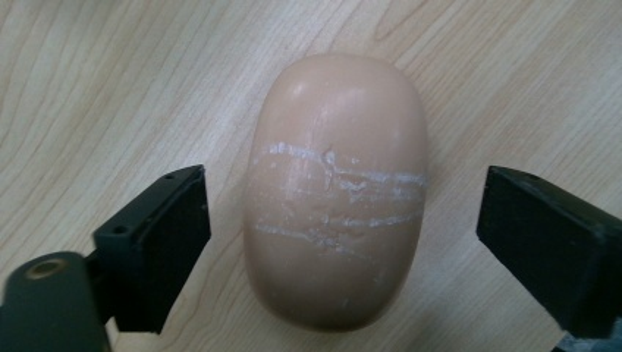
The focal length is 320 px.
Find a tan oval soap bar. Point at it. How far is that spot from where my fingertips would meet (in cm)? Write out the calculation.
Where the fingertips would meet: pixel (338, 197), depth ≈ 11.4 cm
Tan oval soap bar: pixel (335, 187), depth ≈ 9.4 cm
Ahead = object depth - fingertip depth = 9.4 - 11.4 = -2.0 cm
Right of the fingertips ≈ -0.3 cm
Down from the fingertips ≈ -0.4 cm
Straight-line distance = √(ahead² + right² + down²) = √((-2.0)² + (-0.3)² + (-0.4)²) = 2.1 cm
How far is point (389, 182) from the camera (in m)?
0.094
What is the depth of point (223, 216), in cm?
12.4
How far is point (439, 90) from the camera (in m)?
0.118
